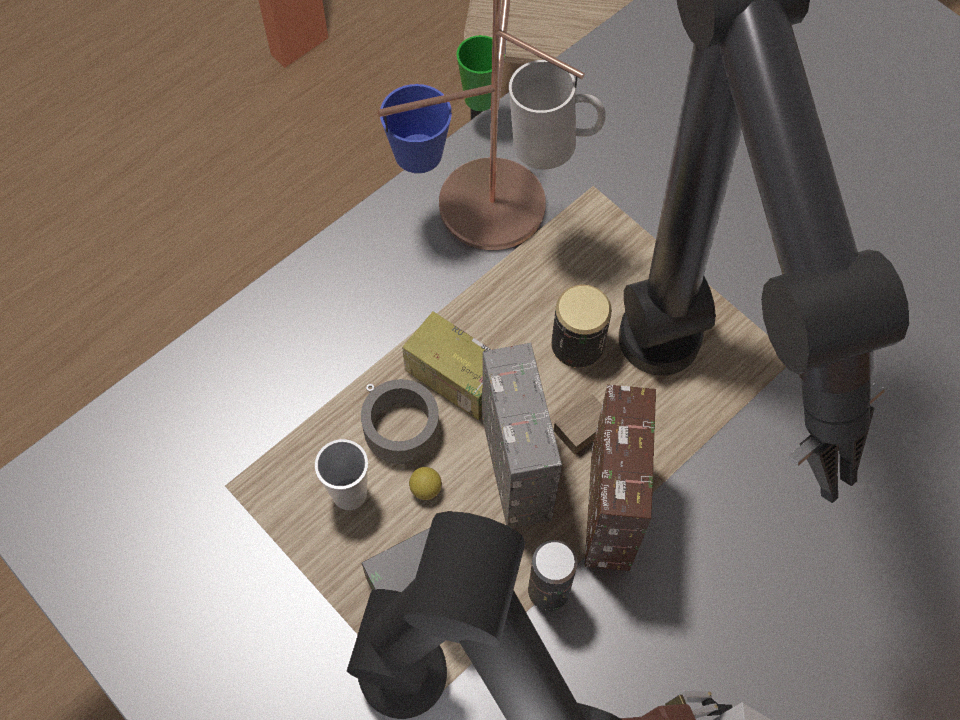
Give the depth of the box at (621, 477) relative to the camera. 1.36 m
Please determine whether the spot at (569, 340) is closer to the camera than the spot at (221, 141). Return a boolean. true
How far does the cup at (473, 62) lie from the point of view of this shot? 1.74 m
